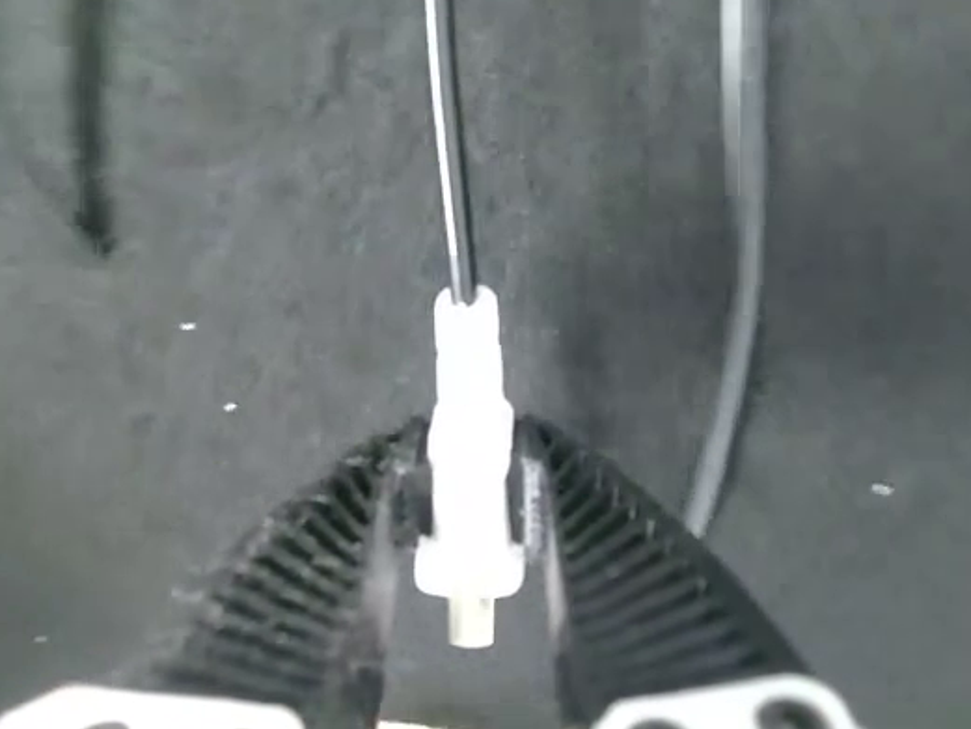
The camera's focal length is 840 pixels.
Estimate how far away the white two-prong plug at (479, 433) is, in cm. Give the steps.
Physical span ≈ 5.3 cm
Opposite edges: (464, 648), (490, 289)
Span in pixels = √((490 − 464)² + (648 − 289)²) = 360 px
Distance from the camera = focal length × physical span / span in pixels = 840 × 5.3 / 360 = 12.4 cm
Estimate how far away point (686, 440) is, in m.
0.151
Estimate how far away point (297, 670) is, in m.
0.084
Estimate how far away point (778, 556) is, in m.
0.164
